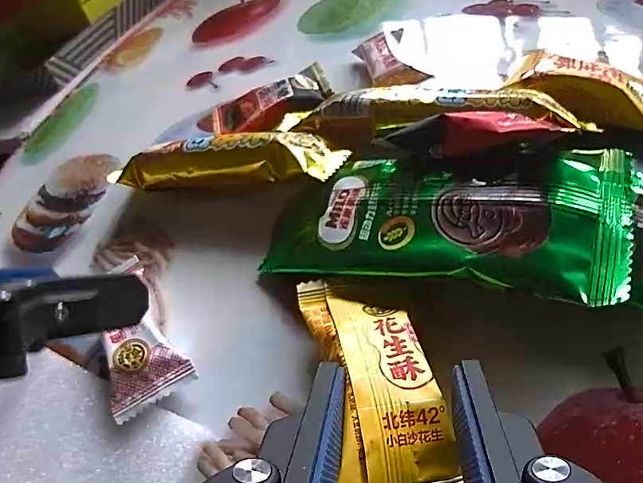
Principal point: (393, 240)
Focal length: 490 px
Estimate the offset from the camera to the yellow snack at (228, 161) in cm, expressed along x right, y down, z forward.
(-7.1, -3.8, 20.1)
